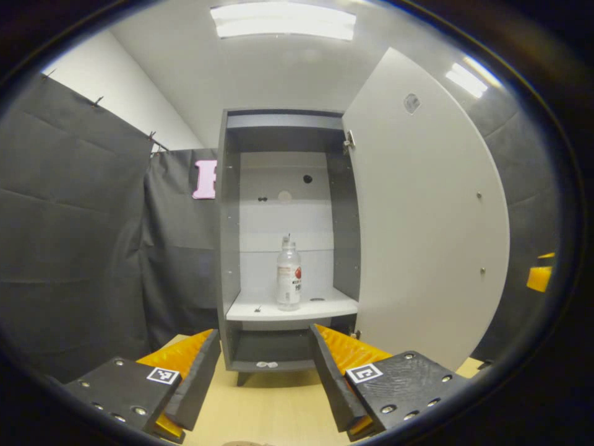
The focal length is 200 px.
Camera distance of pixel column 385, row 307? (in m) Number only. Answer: 0.351
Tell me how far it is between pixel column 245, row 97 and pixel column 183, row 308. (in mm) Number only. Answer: 2712
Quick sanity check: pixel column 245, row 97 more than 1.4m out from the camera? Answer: yes
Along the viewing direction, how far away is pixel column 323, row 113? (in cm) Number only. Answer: 54.1
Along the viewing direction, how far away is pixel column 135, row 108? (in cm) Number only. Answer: 108.2
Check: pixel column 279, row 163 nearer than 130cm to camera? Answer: yes
